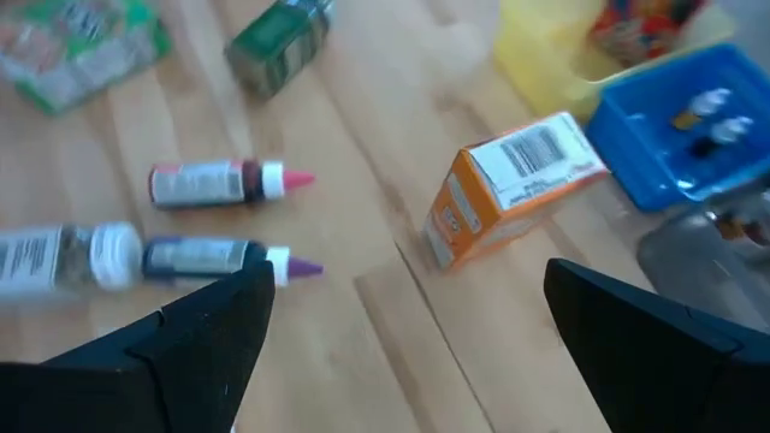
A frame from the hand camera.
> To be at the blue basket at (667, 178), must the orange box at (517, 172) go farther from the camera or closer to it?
farther
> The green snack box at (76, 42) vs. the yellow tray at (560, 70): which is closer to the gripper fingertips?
yellow tray
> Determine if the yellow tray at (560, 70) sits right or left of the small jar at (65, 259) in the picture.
right
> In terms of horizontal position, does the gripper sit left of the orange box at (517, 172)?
Yep
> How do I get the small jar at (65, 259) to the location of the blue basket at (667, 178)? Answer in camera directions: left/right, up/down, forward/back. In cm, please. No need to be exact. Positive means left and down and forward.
-42, -6, 4
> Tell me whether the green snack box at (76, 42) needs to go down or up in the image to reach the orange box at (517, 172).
down
